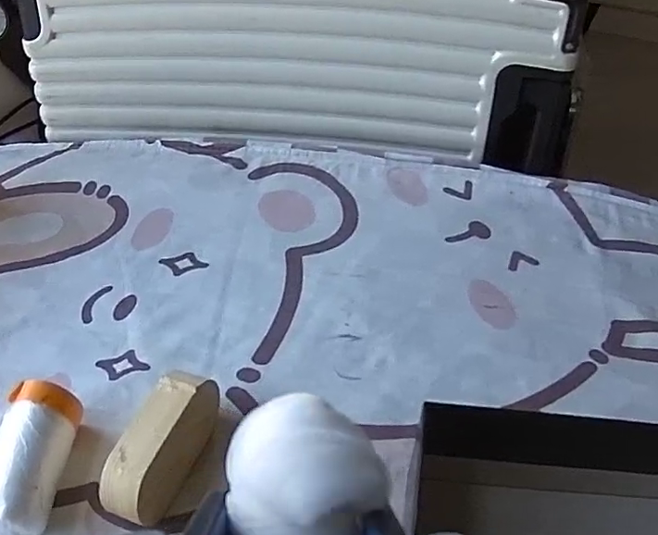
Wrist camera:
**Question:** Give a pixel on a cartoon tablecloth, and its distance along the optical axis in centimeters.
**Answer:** column 379, row 291, 48 centimetres

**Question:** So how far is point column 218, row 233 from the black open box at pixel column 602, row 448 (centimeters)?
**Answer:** The distance is about 32 centimetres.

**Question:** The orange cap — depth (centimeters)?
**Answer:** I'd say 36 centimetres.

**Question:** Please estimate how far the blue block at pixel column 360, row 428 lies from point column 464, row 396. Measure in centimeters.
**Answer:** I'd need a view that shows the blue block, and this one doesn't.

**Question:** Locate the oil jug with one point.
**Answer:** The camera can't see the oil jug from here.

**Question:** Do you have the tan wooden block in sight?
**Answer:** Yep

